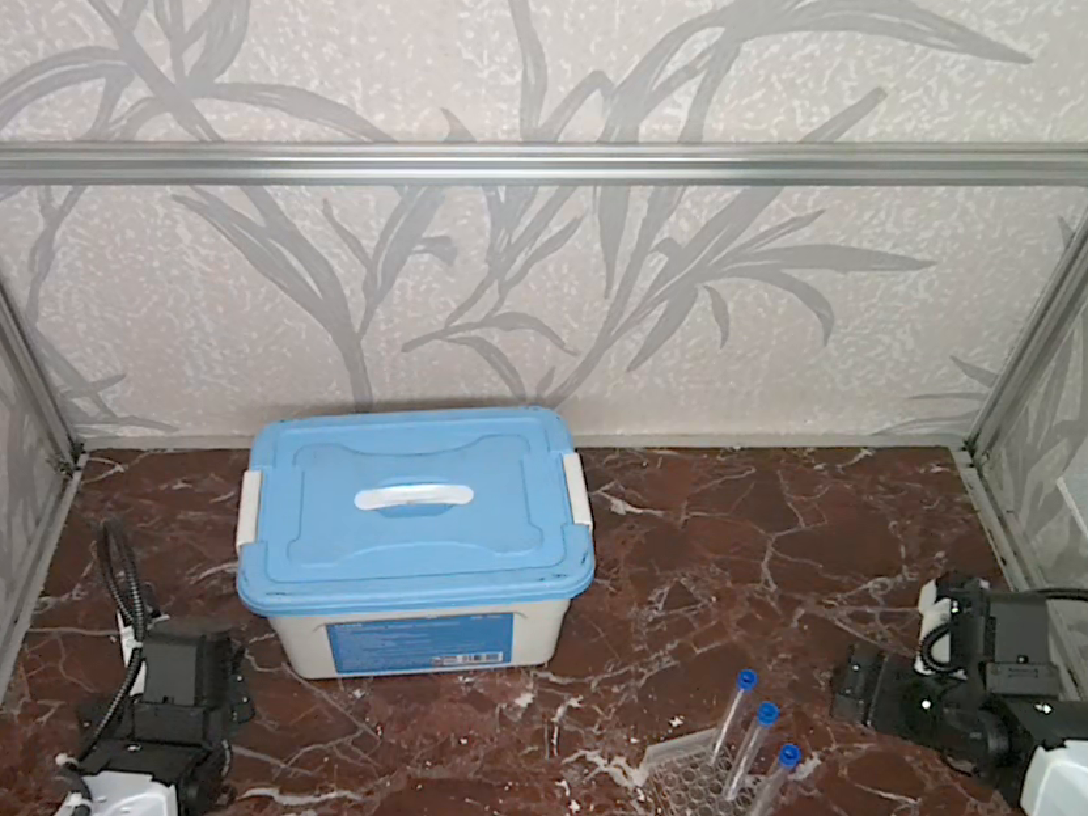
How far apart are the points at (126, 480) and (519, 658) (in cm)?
55.9
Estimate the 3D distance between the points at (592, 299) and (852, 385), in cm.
37.0
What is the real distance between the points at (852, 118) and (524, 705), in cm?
67.5
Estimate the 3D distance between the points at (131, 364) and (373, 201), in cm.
38.1
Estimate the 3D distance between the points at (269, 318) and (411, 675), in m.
0.454
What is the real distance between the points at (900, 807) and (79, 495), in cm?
98.9
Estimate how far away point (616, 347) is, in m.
1.177
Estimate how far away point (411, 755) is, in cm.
96.6
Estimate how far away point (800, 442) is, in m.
1.253
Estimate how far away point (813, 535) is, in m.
1.157
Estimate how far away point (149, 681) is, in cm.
69.0
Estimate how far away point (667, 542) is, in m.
1.144
